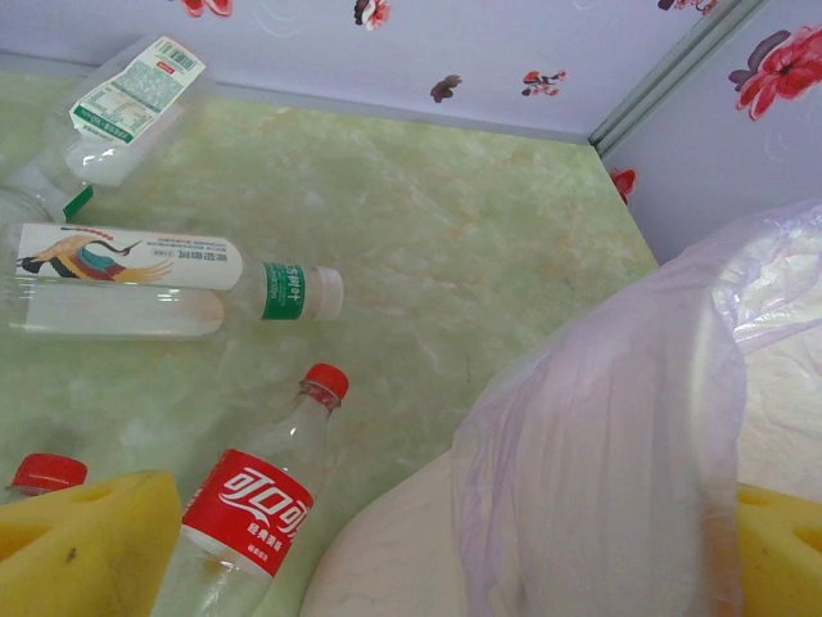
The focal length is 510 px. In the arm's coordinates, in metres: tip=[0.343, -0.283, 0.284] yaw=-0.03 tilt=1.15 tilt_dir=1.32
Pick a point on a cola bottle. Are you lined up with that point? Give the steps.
Cola bottle: pixel (244, 514)
Spot straight below the gripper: (227, 575)
Offset right in the picture ≈ -0.001 m
Offset up in the picture ≈ 0.027 m
Picture right, in the arm's axes = (cos(yaw), sin(yaw)) = (cos(-0.03), sin(-0.03)) = (1.000, -0.030)
Picture up, in the arm's axes = (-sin(yaw), cos(yaw)) = (0.030, 1.000)
Move = offset right * picture right + offset up * picture up = -0.001 * (1.000, -0.030) + 0.027 * (0.030, 1.000) = (0.000, 0.027) m
Target = tip + move = (0.343, -0.283) + (0.000, 0.027) = (0.343, -0.256) m
Length of the move = sqrt(0.000^2 + 0.027^2) = 0.027 m
Lined up (within 0.02 m)? 0.027 >= 0.02, so no
